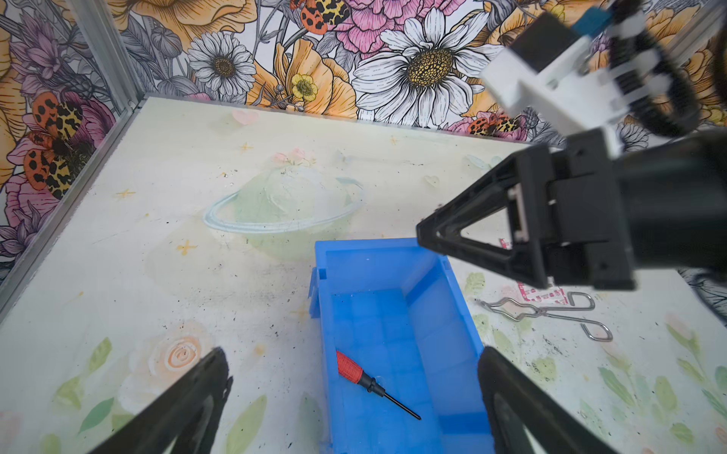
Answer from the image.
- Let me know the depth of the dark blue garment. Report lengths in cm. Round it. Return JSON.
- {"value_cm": null}
- Find a screwdriver and give the pixel. Return JSON.
- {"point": [369, 379]}
